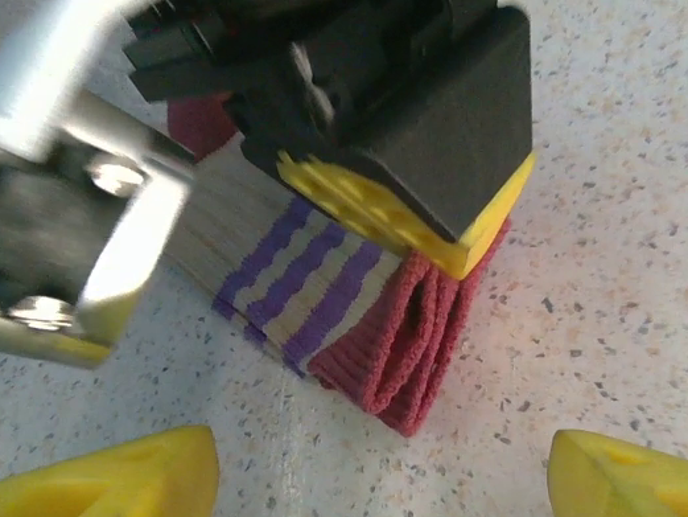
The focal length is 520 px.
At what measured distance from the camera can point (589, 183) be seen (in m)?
0.179

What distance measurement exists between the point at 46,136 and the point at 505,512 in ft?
0.461

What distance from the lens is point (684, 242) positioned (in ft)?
0.513

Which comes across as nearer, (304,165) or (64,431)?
(304,165)

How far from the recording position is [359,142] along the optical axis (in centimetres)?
9.7

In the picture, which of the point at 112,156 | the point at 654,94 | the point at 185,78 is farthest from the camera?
the point at 654,94

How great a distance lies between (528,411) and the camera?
0.150m

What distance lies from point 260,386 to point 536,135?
0.142 m

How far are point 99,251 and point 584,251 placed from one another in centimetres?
14.9

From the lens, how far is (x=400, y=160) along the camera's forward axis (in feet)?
0.327

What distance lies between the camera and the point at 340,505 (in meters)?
0.158

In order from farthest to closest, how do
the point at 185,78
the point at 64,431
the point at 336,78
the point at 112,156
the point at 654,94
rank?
the point at 64,431 → the point at 654,94 → the point at 185,78 → the point at 336,78 → the point at 112,156

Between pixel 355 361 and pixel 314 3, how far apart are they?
0.091 meters

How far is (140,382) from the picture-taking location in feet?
0.695

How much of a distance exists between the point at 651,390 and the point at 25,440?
0.238 metres

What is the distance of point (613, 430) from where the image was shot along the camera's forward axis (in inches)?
5.48

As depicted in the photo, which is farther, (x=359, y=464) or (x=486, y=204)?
(x=359, y=464)

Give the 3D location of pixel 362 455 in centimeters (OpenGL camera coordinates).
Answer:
(0.6, -6.3, -16.3)

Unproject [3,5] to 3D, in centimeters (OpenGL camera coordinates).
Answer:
(-30.4, 22.5, -47.9)

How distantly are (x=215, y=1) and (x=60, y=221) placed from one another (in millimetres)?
54

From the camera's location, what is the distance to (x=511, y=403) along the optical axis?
15.3 cm

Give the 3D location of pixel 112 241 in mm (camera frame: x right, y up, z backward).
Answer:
(-32, 2, -74)

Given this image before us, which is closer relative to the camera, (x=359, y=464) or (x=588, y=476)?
(x=588, y=476)
